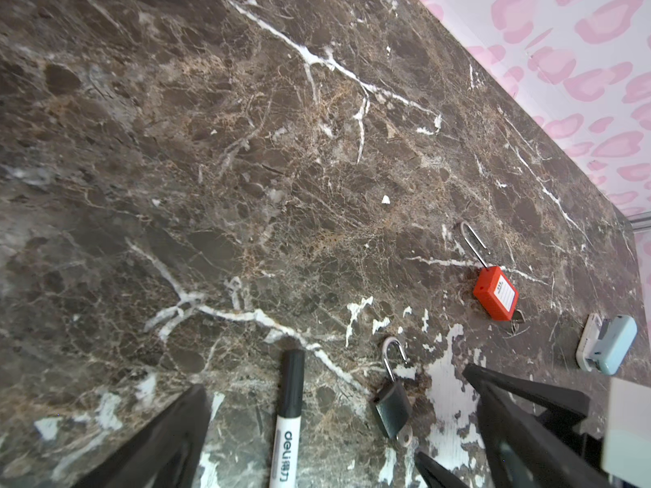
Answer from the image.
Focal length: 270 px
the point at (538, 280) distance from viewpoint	38 centimeters.
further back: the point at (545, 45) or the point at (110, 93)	The point at (545, 45).
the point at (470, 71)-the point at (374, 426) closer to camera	The point at (374, 426).
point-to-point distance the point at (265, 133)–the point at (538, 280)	41 centimeters.
